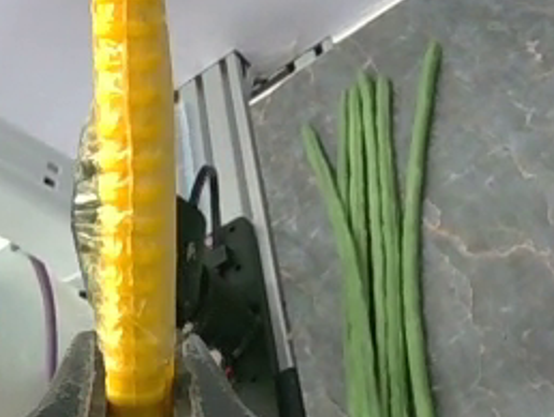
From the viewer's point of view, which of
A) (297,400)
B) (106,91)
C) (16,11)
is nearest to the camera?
(106,91)

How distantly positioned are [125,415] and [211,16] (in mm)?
728

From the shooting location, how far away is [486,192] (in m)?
0.57

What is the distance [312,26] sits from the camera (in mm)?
830

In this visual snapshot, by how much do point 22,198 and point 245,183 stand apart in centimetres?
28.0

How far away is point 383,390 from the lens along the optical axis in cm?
52.7

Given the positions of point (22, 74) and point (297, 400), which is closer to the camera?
point (297, 400)

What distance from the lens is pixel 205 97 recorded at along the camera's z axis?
820mm

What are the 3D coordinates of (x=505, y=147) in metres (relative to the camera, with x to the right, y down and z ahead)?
(0.149, -0.040, 0.585)

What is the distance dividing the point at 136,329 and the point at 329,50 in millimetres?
666

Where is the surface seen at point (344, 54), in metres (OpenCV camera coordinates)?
(0.055, -0.130, 0.734)

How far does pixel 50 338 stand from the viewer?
29.56 inches

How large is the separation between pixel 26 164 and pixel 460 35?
0.36 m

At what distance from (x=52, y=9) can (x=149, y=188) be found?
71.7 cm

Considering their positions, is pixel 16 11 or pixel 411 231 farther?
pixel 16 11

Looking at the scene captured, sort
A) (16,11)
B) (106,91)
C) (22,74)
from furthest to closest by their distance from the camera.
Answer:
(22,74)
(16,11)
(106,91)

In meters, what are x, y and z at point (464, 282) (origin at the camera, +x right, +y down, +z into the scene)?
(0.116, 0.047, 0.548)

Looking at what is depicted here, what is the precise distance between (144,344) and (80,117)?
2.594 feet

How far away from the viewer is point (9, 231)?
1.557ft

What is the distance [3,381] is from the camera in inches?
30.51

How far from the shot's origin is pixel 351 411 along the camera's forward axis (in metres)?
0.53

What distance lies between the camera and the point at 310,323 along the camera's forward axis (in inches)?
23.67

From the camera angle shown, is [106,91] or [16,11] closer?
[106,91]
